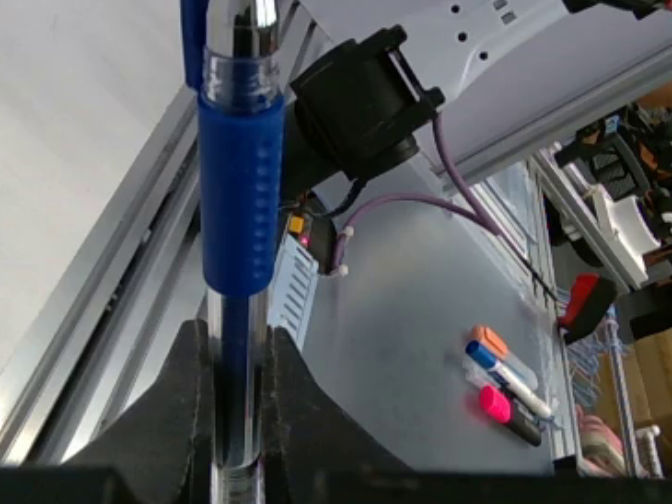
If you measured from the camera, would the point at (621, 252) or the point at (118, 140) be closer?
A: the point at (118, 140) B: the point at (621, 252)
A
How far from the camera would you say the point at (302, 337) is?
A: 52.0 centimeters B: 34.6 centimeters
A
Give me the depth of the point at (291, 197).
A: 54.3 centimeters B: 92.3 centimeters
A
